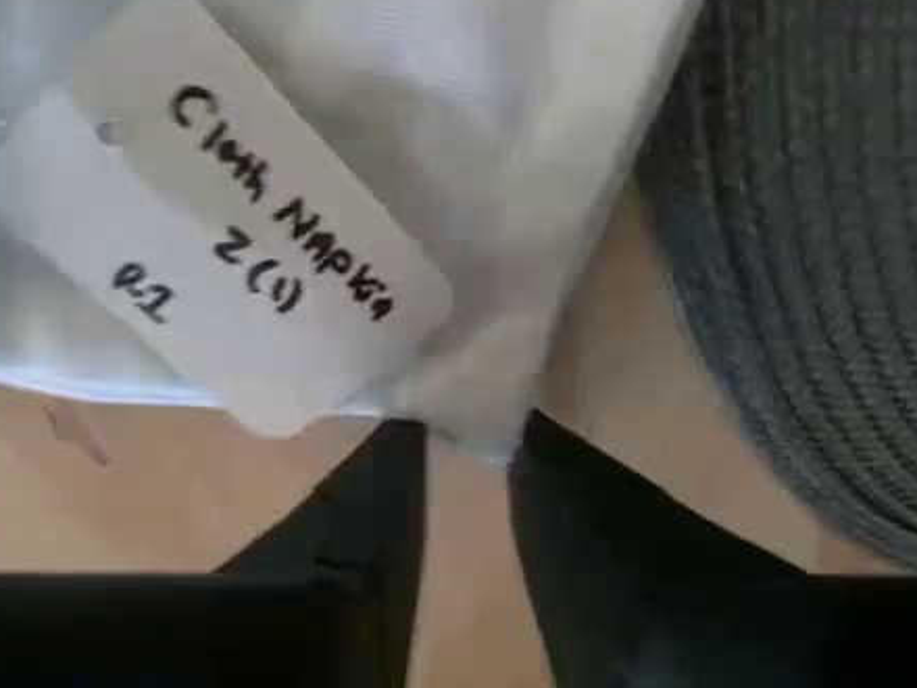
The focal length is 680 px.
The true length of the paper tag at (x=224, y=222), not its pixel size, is 58 millimetres.
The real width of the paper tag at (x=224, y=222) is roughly 37 millimetres.
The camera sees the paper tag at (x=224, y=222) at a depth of 90 millimetres.
